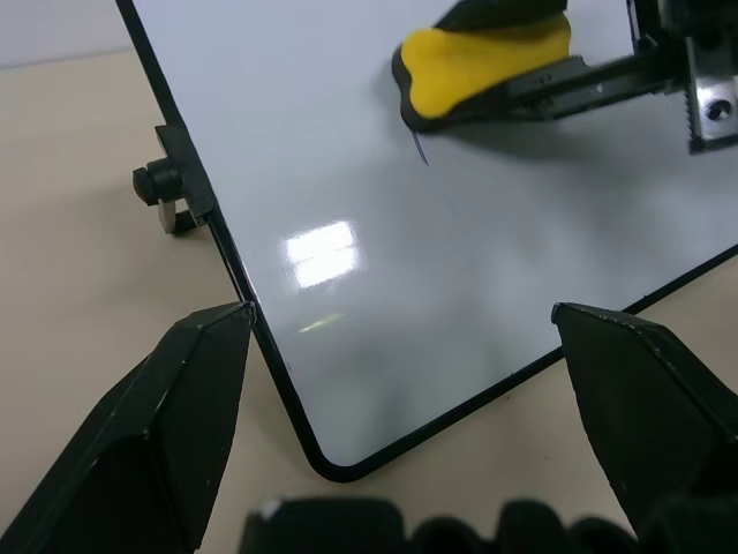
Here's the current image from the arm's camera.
**From this vantage point, how far off is the surface at (622, 384) (m)? Use a full sentence.**
The camera is separated from the surface at (622, 384) by 0.079 meters.

**camera to the surface at (142, 285) longer than camera to the surface at (603, 423)? Return a boolean.**
True

**Estimate the camera's range to the surface at (707, 253). Use m. Tell me briefly.**
The depth of the surface at (707, 253) is 0.217 meters.

**By how much does the camera's distance to the surface at (356, 216) exceed its distance to the surface at (92, 426) (m)? Use a full sentence.**
The surface at (356, 216) is more remote from the camera than the surface at (92, 426) by 0.103 meters.

